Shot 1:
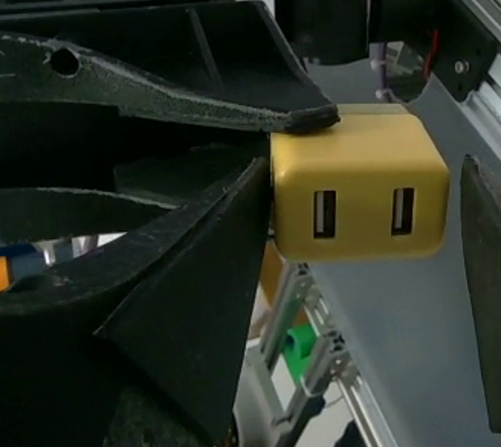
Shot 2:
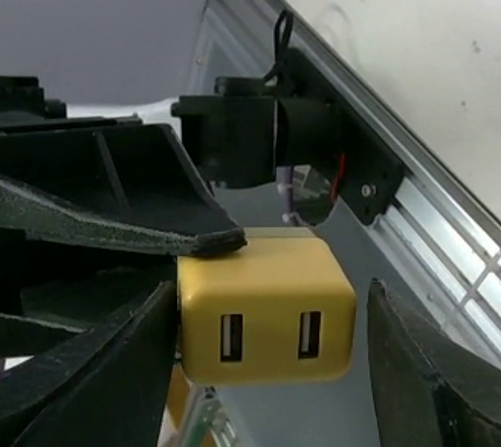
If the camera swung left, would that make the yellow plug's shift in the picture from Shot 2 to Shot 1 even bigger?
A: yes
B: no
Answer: A
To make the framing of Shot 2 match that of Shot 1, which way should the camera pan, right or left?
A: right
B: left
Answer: B
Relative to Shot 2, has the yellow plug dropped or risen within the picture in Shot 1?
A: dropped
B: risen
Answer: B
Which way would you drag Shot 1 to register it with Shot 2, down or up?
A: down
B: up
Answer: A
